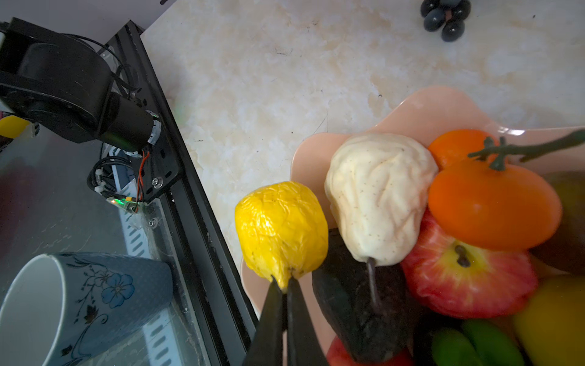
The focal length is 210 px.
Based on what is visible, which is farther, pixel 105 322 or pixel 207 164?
pixel 207 164

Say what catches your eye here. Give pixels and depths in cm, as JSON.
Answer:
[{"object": "peach-pink fruit bowl", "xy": [421, 107], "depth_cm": 14.8}, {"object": "cream pear", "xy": [380, 196], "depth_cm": 10.5}, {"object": "red apple", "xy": [465, 279], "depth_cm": 10.7}, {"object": "yellow lemon", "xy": [281, 227], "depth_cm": 9.7}]

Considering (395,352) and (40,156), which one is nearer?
(395,352)

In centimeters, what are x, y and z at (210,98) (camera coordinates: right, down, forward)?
(-11.0, -10.5, 30.7)

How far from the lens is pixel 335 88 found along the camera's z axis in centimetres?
24.3

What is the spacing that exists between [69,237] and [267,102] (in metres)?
0.363

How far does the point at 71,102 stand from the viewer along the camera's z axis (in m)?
0.196

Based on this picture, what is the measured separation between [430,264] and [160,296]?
0.807 ft

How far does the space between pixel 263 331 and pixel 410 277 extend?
0.334ft

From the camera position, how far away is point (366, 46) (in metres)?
0.244

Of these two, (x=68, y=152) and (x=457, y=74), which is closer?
(x=457, y=74)

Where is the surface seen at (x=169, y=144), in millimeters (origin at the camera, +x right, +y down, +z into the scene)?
(-162, -39, 292)

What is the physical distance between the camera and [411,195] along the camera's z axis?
0.348ft

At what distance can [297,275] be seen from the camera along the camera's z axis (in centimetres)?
9.3

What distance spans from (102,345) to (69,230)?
0.831 ft

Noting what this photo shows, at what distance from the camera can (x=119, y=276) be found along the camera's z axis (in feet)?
0.580

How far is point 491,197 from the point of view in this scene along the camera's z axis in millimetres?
85

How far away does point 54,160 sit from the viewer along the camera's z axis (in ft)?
1.289
